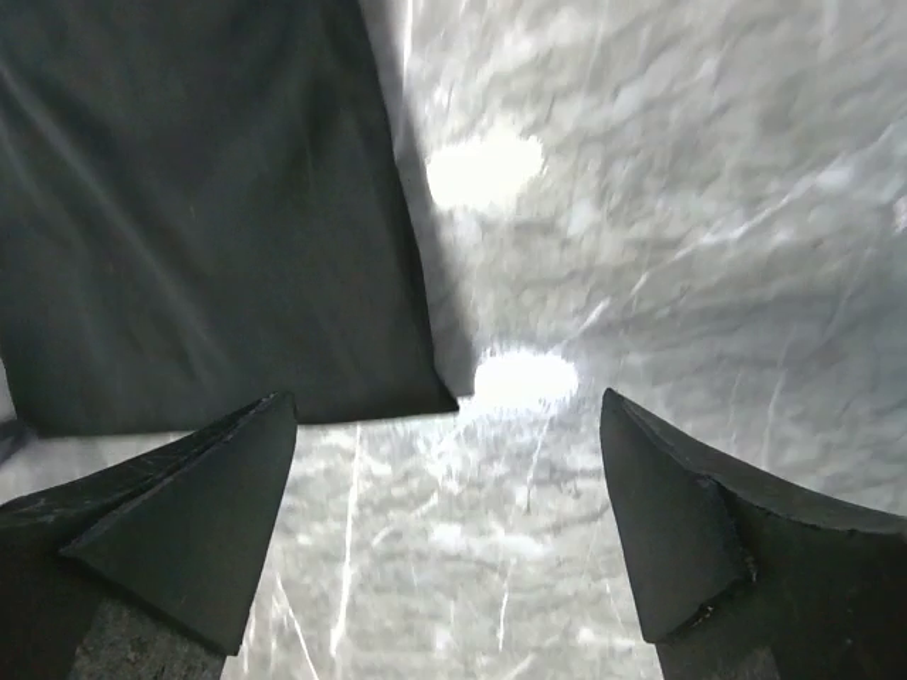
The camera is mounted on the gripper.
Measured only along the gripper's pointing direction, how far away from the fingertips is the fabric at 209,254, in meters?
approximately 0.097 meters
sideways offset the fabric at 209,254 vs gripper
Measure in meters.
left by 0.105 meters
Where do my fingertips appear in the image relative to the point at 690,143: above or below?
below
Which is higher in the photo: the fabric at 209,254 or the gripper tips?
the fabric at 209,254
